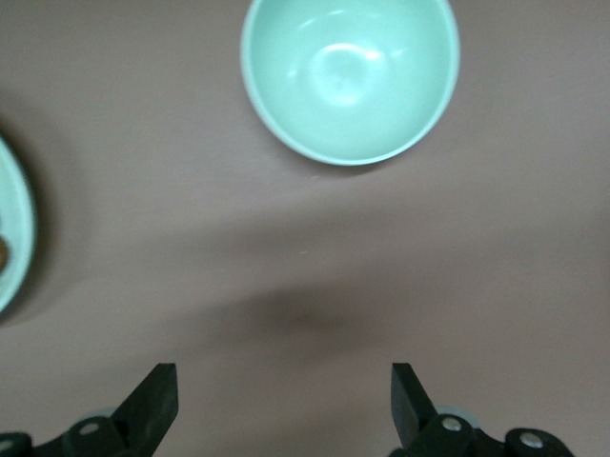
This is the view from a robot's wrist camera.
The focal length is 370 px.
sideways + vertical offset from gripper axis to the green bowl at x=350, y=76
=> 1.6 in right, 6.6 in up
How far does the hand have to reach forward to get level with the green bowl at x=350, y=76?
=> 5.0 in
